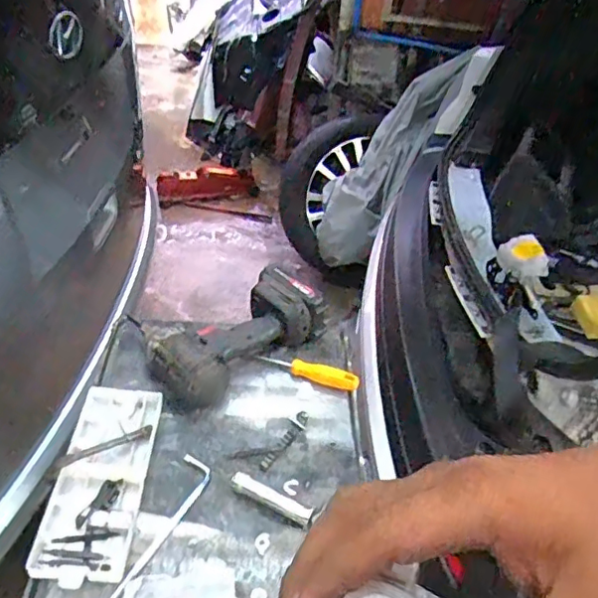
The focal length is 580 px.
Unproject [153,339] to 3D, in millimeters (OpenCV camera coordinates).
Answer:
(-181, 50, 716)

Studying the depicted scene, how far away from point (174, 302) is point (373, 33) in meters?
1.22

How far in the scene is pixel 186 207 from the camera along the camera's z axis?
2542mm

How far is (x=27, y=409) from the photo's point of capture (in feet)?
4.07

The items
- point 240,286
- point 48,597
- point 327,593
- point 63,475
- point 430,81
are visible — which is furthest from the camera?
point 240,286

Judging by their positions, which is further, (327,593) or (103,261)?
(103,261)

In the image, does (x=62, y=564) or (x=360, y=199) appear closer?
(x=62, y=564)

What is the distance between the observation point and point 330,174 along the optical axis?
2028 mm

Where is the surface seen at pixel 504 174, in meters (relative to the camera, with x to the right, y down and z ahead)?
(0.554, -0.337, 1.557)

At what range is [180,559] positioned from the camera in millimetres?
560

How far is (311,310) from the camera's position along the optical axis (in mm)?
771

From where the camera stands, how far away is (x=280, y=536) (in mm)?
584

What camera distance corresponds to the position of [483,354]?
1.21m

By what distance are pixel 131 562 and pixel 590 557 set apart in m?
0.45

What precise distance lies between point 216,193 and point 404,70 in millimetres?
969

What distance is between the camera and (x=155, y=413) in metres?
0.68

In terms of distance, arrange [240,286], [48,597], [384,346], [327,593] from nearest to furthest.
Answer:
[327,593] → [48,597] → [384,346] → [240,286]

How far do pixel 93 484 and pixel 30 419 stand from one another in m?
0.74

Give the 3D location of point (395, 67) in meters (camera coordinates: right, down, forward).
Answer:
(0.347, -0.832, 2.066)

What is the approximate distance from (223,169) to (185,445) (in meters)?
2.12

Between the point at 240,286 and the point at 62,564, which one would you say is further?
the point at 240,286

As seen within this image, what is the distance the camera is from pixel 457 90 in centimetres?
180.0

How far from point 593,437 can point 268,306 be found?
600 mm
